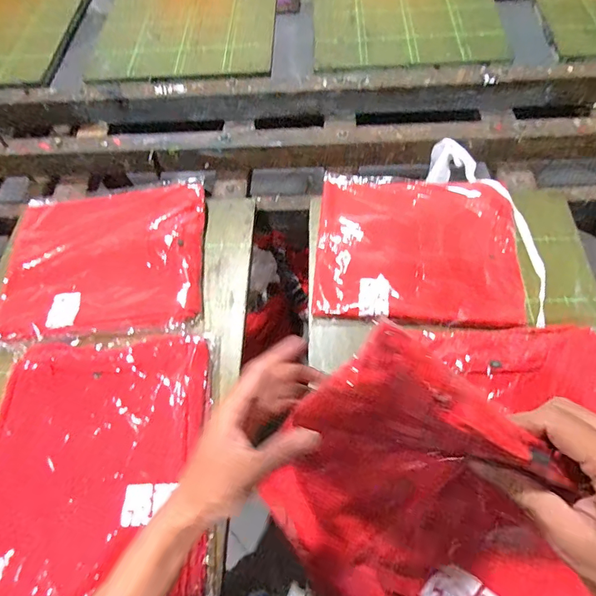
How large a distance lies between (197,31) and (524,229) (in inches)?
31.94

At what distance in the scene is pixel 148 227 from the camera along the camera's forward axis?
65.2 centimetres

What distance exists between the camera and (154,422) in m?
0.523

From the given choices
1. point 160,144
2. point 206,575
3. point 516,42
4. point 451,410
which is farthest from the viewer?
point 516,42

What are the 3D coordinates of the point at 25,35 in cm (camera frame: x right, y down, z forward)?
(-65.4, -63.1, 101.3)

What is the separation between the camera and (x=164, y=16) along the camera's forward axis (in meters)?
0.982

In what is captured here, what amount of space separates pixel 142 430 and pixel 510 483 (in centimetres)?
40.6

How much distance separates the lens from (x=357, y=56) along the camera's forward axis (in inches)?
34.25

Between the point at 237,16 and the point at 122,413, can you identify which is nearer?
the point at 122,413

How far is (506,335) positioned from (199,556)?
0.411m

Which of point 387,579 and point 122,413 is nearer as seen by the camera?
point 387,579

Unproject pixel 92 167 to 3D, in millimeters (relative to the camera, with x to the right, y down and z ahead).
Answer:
(-376, -240, 783)

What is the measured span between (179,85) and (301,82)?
0.231 meters

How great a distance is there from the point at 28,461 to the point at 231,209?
0.440m

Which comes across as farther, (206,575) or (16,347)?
(16,347)

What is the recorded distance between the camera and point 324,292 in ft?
1.998

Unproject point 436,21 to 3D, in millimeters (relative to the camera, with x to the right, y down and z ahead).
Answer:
(299, -597, 911)

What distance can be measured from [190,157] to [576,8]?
871 millimetres

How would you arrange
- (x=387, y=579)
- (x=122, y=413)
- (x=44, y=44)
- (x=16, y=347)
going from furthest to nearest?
(x=44, y=44) → (x=16, y=347) → (x=122, y=413) → (x=387, y=579)

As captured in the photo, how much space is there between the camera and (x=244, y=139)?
72.0 cm

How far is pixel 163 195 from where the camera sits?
0.692 meters

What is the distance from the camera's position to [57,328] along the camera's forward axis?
59.5 cm

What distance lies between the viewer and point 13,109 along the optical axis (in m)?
0.814
